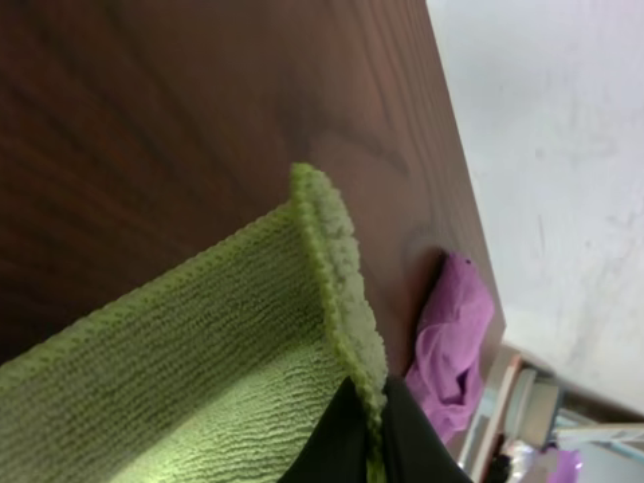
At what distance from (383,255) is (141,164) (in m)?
0.161

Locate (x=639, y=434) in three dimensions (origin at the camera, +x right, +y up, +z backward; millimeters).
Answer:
(833, -508, -1055)

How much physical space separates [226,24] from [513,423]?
43.66 inches

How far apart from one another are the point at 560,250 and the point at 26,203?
0.486m

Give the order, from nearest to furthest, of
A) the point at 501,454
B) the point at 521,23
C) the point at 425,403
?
the point at 521,23 → the point at 425,403 → the point at 501,454

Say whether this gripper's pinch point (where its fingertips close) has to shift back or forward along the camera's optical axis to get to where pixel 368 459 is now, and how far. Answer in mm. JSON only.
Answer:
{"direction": "back", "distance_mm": 34}

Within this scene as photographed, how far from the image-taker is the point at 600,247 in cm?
41.7

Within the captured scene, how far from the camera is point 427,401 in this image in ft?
1.141

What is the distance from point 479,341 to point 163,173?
0.350 metres

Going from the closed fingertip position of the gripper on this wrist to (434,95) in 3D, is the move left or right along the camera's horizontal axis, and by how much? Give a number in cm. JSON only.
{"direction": "right", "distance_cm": 5.8}

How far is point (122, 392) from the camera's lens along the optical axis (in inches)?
3.85

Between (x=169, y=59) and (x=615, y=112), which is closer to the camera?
(x=169, y=59)

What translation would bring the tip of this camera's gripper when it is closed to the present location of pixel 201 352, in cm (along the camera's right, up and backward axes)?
(-3.6, 0.9, -0.8)

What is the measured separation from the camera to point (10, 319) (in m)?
0.104

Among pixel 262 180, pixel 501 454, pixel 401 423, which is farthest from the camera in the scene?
pixel 501 454

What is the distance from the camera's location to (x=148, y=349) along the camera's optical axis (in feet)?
0.325

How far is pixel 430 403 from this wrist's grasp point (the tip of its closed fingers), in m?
0.284

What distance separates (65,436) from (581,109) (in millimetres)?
315

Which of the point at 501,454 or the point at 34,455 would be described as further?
the point at 501,454

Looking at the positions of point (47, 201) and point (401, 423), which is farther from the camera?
point (47, 201)

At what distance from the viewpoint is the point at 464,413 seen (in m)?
0.392

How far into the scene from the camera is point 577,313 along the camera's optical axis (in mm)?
604

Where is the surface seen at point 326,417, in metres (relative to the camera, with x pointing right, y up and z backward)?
(0.001, -0.030, -0.073)

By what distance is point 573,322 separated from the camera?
647 millimetres

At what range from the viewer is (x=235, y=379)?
0.106 metres

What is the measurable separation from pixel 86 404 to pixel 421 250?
242 millimetres

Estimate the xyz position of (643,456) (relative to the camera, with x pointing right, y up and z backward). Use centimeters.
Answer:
(121.9, -82.1, -152.2)
